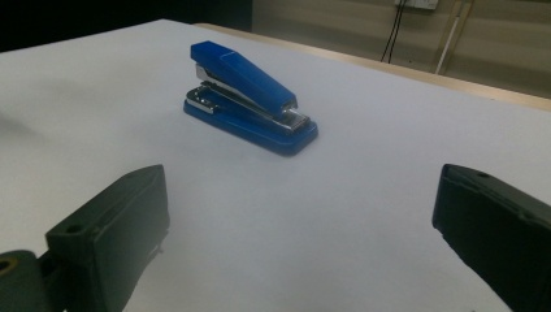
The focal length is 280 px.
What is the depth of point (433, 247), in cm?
16.1
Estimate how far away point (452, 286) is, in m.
0.14
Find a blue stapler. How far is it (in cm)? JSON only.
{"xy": [239, 100], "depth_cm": 25.2}
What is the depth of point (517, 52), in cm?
113.9
